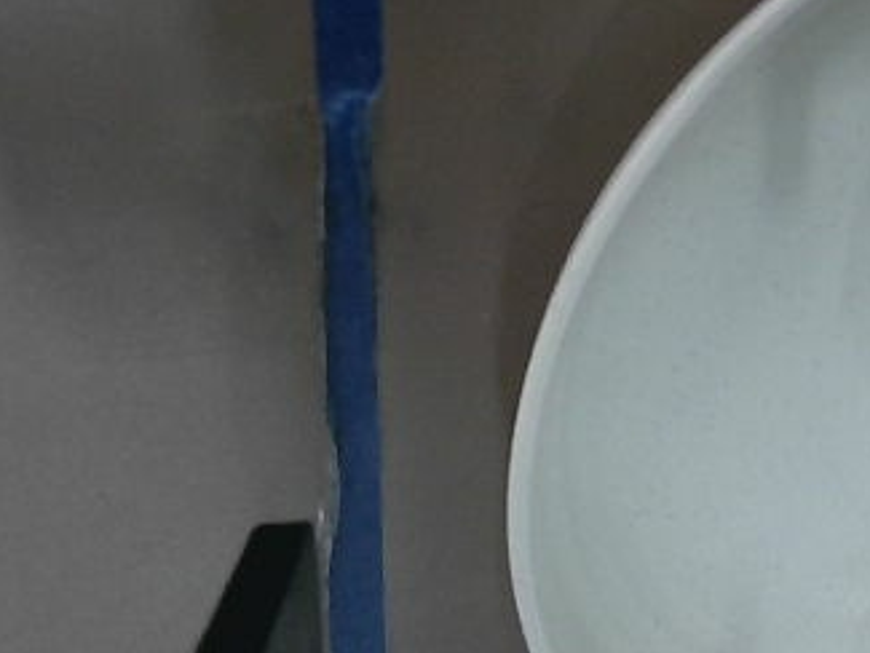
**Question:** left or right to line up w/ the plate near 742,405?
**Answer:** Right

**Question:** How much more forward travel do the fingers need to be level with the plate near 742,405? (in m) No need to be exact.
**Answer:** 0.07 meters

